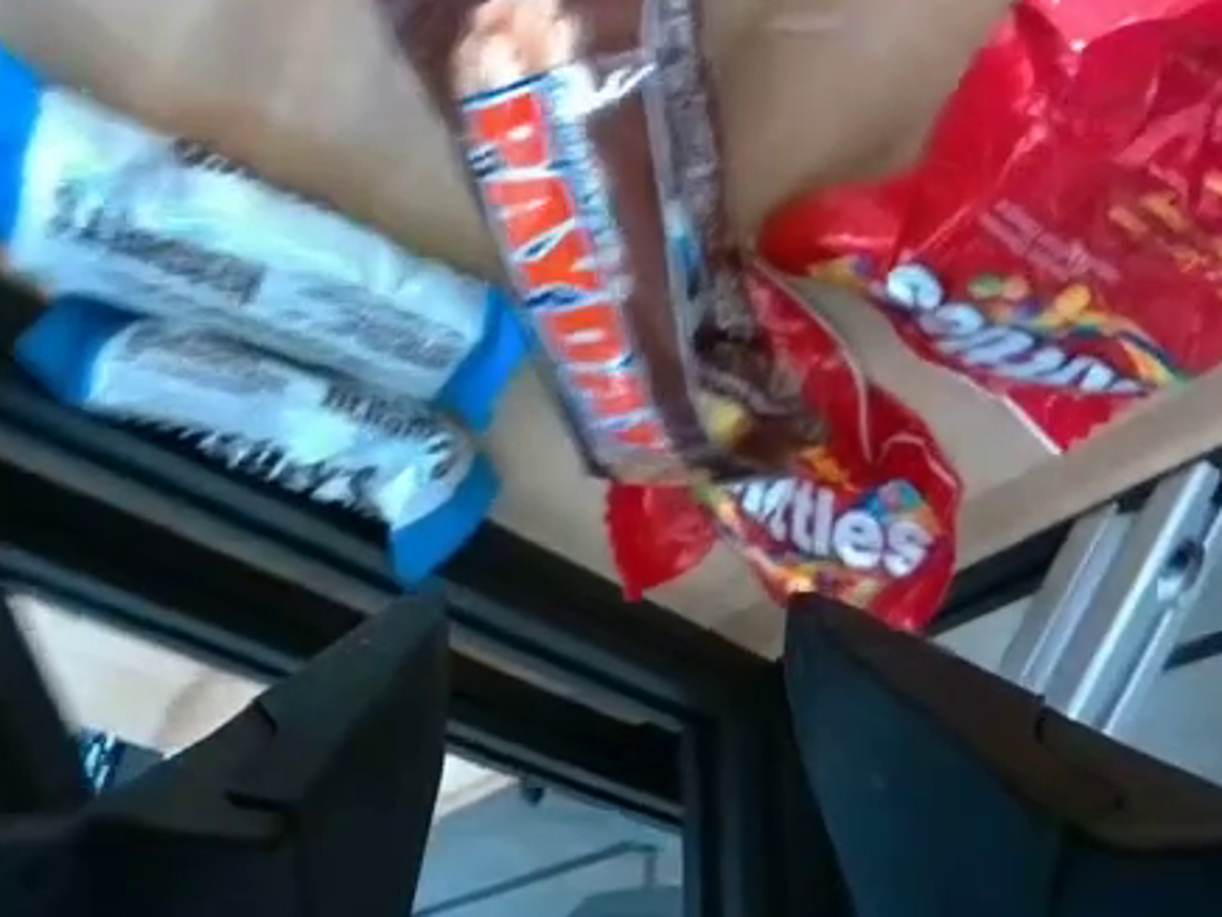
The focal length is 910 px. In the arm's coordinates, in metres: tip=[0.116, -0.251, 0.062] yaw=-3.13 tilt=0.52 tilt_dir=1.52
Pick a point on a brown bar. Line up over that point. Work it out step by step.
Brown bar: pixel (587, 267)
Going straight down, the gripper lands at: (616, 410)
Gap right in the image ≈ -0.005 m
Gap up in the image ≈ 0.022 m
Image right, in the arm's axes = (cos(yaw), sin(yaw)) = (cos(-3.13), sin(-3.13)) = (-1.000, -0.012)
Image up, in the arm's axes = (-sin(yaw), cos(yaw)) = (0.012, -1.000)
Move = gap right × image right + gap up × image up = -0.005 × (-1.000, -0.012) + 0.022 × (0.012, -1.000) = (0.005, -0.022) m
New position = tip + move = (0.116, -0.251) + (0.005, -0.022) = (0.121, -0.273) m
Distance to move = √(0.005² + (-0.022)²) = 0.023 m
Lined up before the move (within 0.02 m)? 0.023 ≥ 0.02, so no
